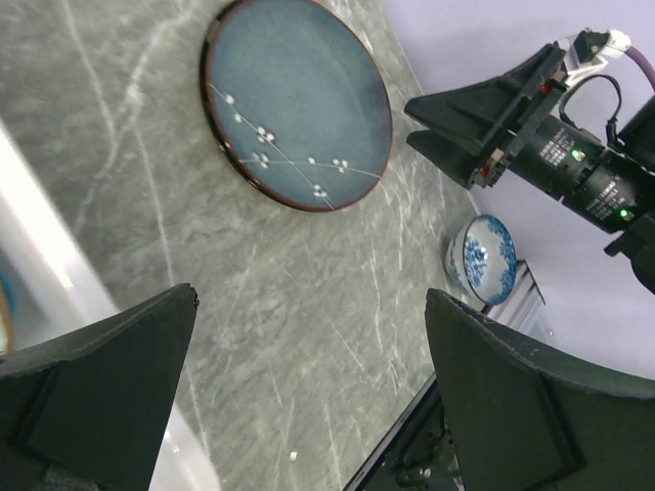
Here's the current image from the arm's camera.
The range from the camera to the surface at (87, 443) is 8.3 centimetres.
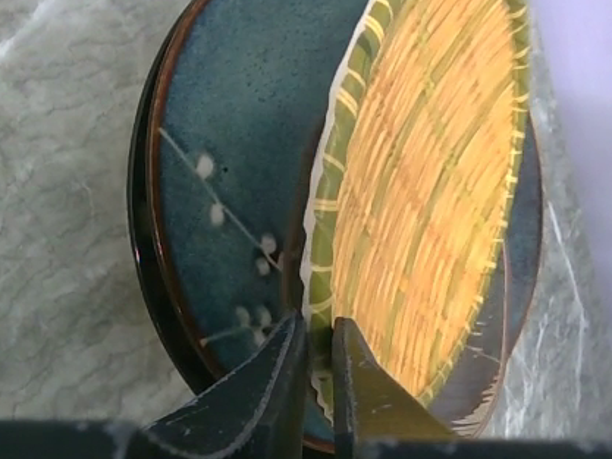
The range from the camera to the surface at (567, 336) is 39.8 centimetres.
